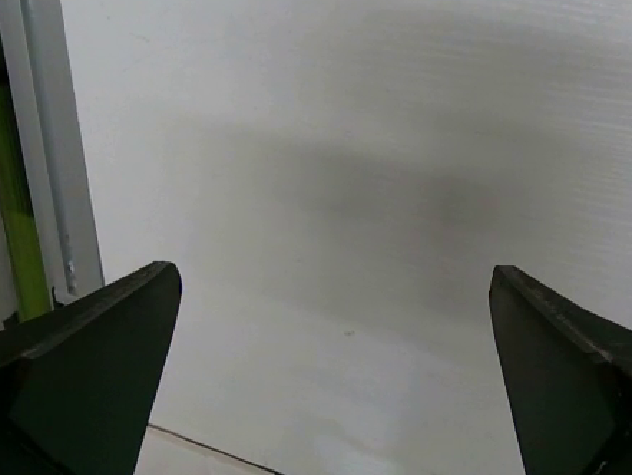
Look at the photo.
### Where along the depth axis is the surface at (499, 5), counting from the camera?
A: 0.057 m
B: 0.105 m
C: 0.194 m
C: 0.194 m

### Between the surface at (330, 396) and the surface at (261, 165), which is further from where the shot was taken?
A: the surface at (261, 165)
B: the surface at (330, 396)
B: the surface at (330, 396)

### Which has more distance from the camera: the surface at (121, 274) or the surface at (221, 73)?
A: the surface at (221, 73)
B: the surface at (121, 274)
B: the surface at (121, 274)

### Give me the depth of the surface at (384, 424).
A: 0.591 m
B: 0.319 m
B: 0.319 m

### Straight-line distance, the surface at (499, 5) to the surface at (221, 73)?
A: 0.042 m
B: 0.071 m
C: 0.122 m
C: 0.122 m

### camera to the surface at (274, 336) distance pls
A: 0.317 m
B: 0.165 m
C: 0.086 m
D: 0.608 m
A: 0.317 m

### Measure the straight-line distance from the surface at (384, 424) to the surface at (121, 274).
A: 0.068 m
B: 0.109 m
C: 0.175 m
C: 0.175 m

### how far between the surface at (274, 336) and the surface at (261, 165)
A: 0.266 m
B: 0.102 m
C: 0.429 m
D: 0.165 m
B: 0.102 m

